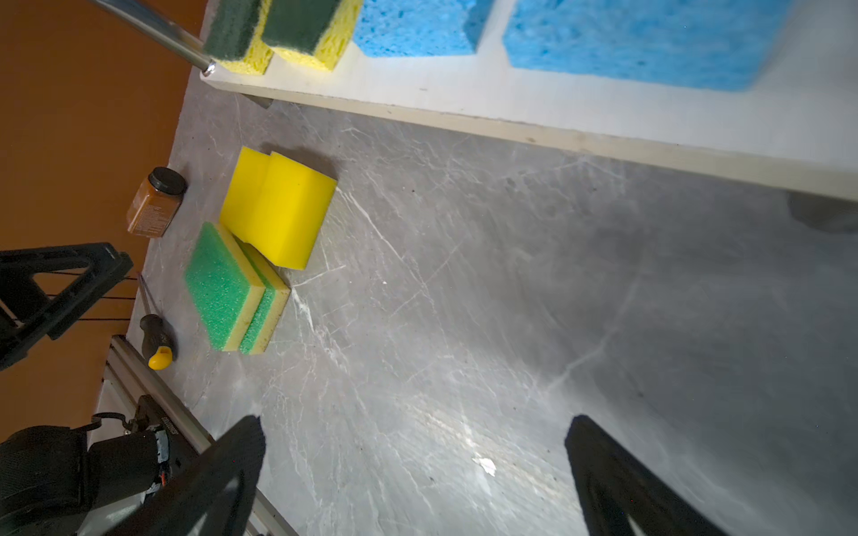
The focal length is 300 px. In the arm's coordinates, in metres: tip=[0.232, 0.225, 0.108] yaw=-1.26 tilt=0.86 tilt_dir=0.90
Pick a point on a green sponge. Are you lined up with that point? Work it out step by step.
Green sponge: pixel (225, 283)
Spot straight below the gripper: (506, 385)
Gap right in the image ≈ -0.241 m
Gap up in the image ≈ 0.070 m
Image right, in the arm's axes = (cos(yaw), sin(yaw)) = (cos(-1.26), sin(-1.26)) = (0.306, -0.952)
Image up, in the arm's axes = (-sin(yaw), cos(yaw)) = (0.952, 0.306)
Move = gap right * image right + gap up * image up = -0.241 * (0.306, -0.952) + 0.070 * (0.952, 0.306) = (-0.007, 0.251) m
Goal = tip + move = (0.232, 0.225) + (-0.007, 0.251) = (0.225, 0.476) m
Distance to move = sqrt((-0.007)^2 + 0.251^2) = 0.251 m
Lined up (within 0.02 m)? 0.251 >= 0.02, so no
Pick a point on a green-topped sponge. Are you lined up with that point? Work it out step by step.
Green-topped sponge: pixel (275, 296)
Spot straight below the gripper: (506, 385)
Gap right in the image ≈ -0.207 m
Gap up in the image ≈ 0.059 m
Image right, in the arm's axes = (cos(yaw), sin(yaw)) = (cos(-1.26), sin(-1.26)) = (0.306, -0.952)
Image up, in the arm's axes = (-sin(yaw), cos(yaw)) = (0.952, 0.306)
Move = gap right * image right + gap up * image up = -0.207 * (0.306, -0.952) + 0.059 * (0.952, 0.306) = (-0.007, 0.215) m
Goal = tip + move = (0.232, 0.225) + (-0.007, 0.215) = (0.225, 0.440) m
Distance to move = sqrt((-0.007)^2 + 0.215^2) = 0.215 m
Lined up (within 0.02 m)? 0.215 >= 0.02, so no
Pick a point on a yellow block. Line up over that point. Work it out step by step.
Yellow block: pixel (278, 196)
Spot straight below the gripper: (506, 385)
Gap right in the image ≈ -0.187 m
Gap up in the image ≈ 0.141 m
Image right, in the arm's axes = (cos(yaw), sin(yaw)) = (cos(-1.26), sin(-1.26)) = (0.306, -0.952)
Image up, in the arm's axes = (-sin(yaw), cos(yaw)) = (0.952, 0.306)
Move = gap right * image right + gap up * image up = -0.187 * (0.306, -0.952) + 0.141 * (0.952, 0.306) = (0.077, 0.221) m
Goal = tip + move = (0.232, 0.225) + (0.077, 0.221) = (0.309, 0.446) m
Distance to move = sqrt(0.077^2 + 0.221^2) = 0.234 m
Already lined up (within 0.02 m)? 0.234 >= 0.02, so no
